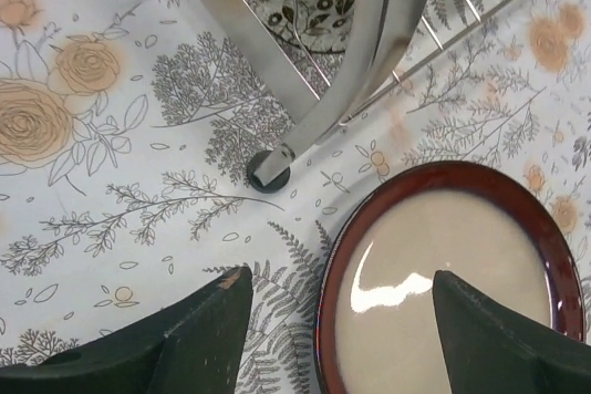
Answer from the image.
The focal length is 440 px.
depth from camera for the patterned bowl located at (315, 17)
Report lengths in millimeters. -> 216mm
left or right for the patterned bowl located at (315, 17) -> left
